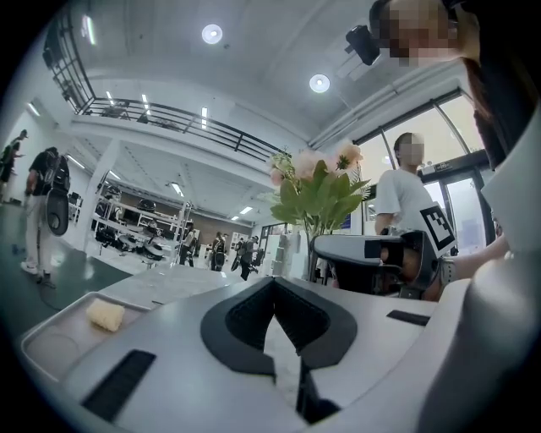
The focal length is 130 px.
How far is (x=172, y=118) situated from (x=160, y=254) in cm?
295.9

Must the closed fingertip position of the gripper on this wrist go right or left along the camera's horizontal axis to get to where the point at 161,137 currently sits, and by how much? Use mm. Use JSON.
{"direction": "left", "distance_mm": 2082}

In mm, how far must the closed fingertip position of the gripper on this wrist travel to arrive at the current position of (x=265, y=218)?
4625

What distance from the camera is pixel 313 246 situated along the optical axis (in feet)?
0.49

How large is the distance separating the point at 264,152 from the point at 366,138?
9.555 feet

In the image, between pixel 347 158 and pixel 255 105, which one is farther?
pixel 255 105

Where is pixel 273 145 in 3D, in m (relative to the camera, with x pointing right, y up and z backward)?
(0.066, 1.993, -3.293)

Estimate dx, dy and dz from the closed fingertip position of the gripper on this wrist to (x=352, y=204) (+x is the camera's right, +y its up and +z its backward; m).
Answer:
(0.098, 0.069, -0.039)

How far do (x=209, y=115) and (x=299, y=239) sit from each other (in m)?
4.20

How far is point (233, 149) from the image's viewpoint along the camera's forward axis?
262.4 cm

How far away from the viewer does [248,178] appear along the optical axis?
8.250 ft

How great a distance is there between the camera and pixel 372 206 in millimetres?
2476

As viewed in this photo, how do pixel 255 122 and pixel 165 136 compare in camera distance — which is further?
pixel 255 122

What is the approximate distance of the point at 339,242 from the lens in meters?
0.13

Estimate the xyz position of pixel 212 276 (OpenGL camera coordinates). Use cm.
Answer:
(-45.3, -46.5, -88.5)

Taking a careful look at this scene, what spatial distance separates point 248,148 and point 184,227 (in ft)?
7.39

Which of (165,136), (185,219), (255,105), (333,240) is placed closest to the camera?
(333,240)

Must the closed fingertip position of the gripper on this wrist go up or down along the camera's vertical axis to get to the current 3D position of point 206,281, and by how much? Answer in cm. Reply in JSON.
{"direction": "down", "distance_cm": 37.8}

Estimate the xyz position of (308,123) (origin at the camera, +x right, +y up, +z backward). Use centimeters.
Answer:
(119.6, 301.8, -350.3)

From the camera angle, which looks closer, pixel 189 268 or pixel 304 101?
pixel 189 268

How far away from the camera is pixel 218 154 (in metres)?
2.21

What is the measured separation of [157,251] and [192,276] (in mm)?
1832

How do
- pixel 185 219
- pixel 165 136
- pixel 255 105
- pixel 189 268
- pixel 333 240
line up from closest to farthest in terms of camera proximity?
pixel 333 240, pixel 189 268, pixel 165 136, pixel 185 219, pixel 255 105

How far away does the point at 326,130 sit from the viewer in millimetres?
3233

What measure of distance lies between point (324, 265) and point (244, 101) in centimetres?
467.3

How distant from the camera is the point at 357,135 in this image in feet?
9.53

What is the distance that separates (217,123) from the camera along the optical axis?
246.1cm
